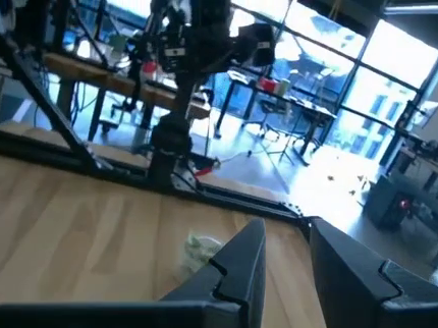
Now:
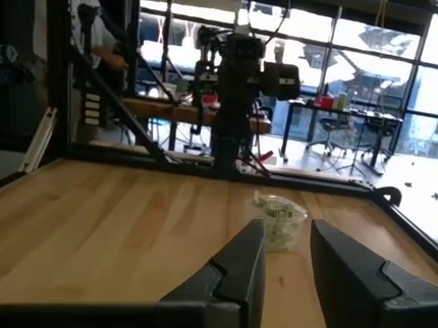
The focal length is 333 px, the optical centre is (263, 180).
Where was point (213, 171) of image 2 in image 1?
[146, 183]
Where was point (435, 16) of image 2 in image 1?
[381, 22]
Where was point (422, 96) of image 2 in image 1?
[356, 93]
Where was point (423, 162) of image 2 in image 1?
[346, 157]
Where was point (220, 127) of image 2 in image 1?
[161, 140]
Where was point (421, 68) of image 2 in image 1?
[360, 68]
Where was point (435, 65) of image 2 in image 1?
[373, 68]
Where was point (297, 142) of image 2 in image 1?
[234, 118]
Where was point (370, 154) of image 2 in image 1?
[301, 142]
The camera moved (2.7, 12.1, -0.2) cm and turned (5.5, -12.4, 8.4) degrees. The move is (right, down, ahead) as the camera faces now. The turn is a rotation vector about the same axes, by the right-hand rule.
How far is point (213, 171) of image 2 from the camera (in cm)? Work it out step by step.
Match in image 1: (146, 183)
Lens distortion: small
Without the rotation = (146, 183) rotated by (-5.5, 12.4, -8.4) degrees = (225, 225)
Shift in y = 225 − 171 = 54 px
Pixels from centre = 225 − 180 = 45 px
Depth = (focal length × move down − pixels from centre × move ahead) / shift = (333 × 12.1 − 45 × (-0.2)) / 54 = (4029.3 − (-9)) / 54 = 4038.3 / 54 = 74.8 cm
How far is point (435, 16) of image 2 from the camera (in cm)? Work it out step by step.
Match in image 1: (381, 22)
Lens distortion: small
Without the rotation = (381, 22) rotated by (-5.5, 12.4, -8.4) degrees = (438, 25)
Shift in y = 25 − 16 = 9 px, too small to triangulate
Depth ≈ 441.6 cm
